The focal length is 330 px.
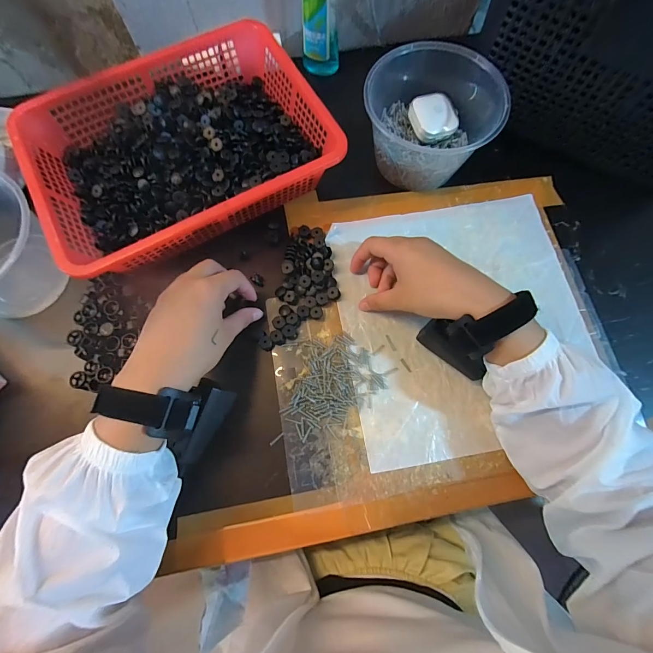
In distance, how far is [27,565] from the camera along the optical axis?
0.208 m

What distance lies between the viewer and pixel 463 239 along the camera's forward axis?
37.9 centimetres

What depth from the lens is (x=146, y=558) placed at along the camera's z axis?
243 mm

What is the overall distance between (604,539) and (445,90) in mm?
455

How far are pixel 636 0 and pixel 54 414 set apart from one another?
0.653 meters

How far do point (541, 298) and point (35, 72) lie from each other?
80.6cm

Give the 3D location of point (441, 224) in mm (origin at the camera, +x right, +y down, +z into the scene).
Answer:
(136, -120, 387)

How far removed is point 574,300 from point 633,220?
0.453 ft

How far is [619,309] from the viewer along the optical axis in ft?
1.187

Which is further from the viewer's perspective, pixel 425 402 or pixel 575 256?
pixel 575 256

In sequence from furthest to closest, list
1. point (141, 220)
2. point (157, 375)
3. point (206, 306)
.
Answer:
1. point (141, 220)
2. point (206, 306)
3. point (157, 375)

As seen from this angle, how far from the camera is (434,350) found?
0.332 metres

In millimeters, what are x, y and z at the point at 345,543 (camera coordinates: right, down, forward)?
(23, 255, 386)

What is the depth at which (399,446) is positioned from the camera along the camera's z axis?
0.323 m

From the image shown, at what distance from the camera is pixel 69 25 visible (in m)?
0.472

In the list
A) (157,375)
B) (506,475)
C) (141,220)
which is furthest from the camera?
(141,220)

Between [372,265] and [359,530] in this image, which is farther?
[372,265]

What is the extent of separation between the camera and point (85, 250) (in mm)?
330

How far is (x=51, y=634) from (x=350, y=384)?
27.0 cm

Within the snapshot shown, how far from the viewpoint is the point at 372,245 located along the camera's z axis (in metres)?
0.330

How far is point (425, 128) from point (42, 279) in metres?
0.468

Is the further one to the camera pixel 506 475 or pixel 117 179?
pixel 117 179

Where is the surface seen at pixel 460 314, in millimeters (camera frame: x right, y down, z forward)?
(111, -10, 271)
